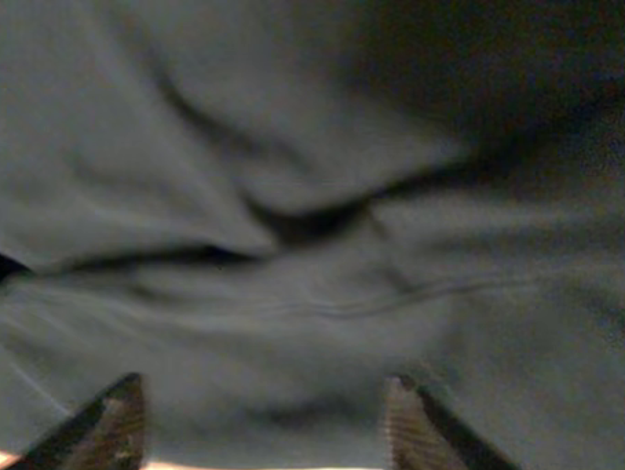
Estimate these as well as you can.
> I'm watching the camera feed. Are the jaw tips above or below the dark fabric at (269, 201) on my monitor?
below
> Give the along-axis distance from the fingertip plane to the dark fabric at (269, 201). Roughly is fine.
10 centimeters
